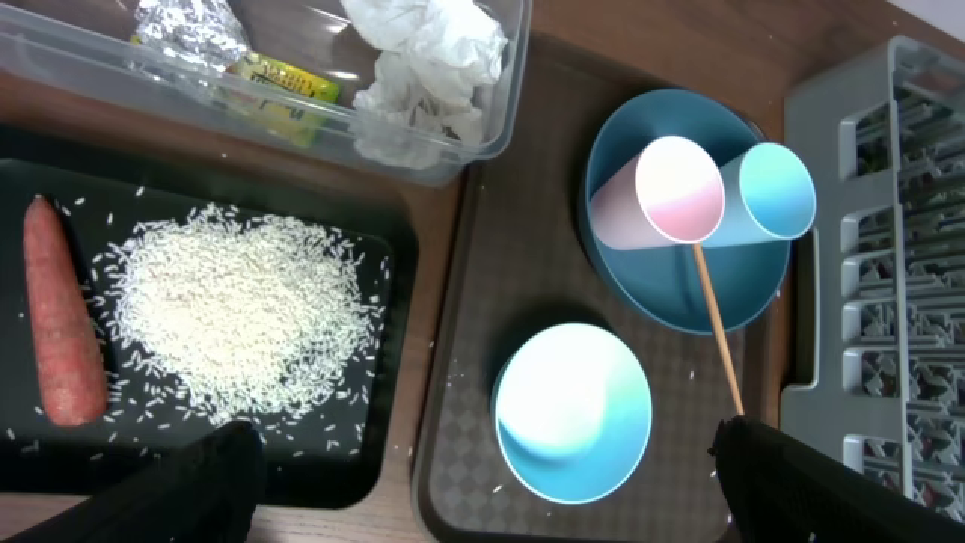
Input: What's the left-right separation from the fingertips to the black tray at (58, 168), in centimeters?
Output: Left 26.2 cm.
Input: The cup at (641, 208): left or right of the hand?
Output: Right.
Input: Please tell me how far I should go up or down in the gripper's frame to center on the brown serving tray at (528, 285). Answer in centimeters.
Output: Down 10.7 cm.
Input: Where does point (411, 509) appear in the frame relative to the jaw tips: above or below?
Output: Below.
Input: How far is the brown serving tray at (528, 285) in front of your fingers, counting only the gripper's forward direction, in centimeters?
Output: 27.1 cm.
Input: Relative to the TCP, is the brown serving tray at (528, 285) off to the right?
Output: Yes.
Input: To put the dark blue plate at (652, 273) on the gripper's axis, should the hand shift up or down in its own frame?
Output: Down.
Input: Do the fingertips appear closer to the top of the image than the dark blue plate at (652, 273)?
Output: No.
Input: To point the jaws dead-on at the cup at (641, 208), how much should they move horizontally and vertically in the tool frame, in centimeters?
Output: Right 10.5 cm, down 3.4 cm.
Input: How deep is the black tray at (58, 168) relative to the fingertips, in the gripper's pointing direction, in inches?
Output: 8.8 in.
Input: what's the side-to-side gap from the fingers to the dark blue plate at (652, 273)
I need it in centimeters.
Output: Right 14.3 cm.
